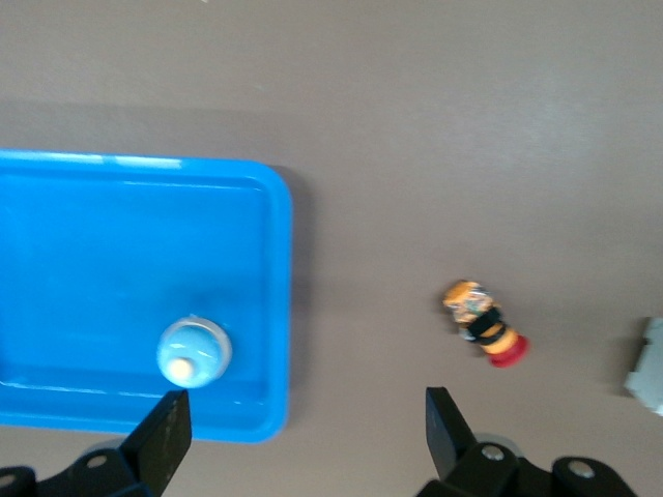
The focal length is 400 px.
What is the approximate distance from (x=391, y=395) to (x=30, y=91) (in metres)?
0.429

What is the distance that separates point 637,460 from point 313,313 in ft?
1.156

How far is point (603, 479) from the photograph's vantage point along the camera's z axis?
0.301 ft

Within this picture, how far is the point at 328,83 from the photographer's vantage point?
1.095ft

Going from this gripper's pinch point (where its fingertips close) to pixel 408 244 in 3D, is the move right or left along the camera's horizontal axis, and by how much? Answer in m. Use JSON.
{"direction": "right", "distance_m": 0.078}

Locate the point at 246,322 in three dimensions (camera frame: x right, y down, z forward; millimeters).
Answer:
(-84, 69, 382)

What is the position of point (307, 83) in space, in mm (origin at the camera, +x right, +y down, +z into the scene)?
(-22, -140, 335)

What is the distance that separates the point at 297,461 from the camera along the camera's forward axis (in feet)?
1.357

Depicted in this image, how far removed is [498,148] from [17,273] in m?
0.461

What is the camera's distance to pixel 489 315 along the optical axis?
0.340 m

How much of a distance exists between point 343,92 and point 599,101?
0.210 m

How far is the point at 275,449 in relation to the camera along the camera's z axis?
412mm

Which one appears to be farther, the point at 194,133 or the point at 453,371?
the point at 453,371

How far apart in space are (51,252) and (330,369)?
289 mm

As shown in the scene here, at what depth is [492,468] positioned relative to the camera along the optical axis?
0.098 metres

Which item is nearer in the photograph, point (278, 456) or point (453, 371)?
point (453, 371)

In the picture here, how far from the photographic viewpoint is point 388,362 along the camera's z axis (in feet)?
1.262

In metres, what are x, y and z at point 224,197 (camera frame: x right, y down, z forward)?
(-0.097, -0.047, 0.356)

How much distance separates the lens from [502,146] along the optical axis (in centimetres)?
33.7

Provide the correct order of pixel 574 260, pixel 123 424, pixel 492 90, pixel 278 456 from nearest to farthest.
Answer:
pixel 492 90
pixel 574 260
pixel 123 424
pixel 278 456

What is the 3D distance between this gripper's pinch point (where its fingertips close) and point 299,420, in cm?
26.6

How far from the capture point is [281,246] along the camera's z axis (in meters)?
0.335

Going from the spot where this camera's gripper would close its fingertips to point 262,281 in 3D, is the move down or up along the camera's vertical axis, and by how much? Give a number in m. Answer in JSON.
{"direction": "up", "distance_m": 0.031}

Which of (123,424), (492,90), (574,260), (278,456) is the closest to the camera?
(492,90)

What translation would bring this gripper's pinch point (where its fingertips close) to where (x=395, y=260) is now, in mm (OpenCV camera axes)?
(66, -50, 199)

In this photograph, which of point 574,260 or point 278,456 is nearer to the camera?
point 574,260

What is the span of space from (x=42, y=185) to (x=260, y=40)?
23.7cm
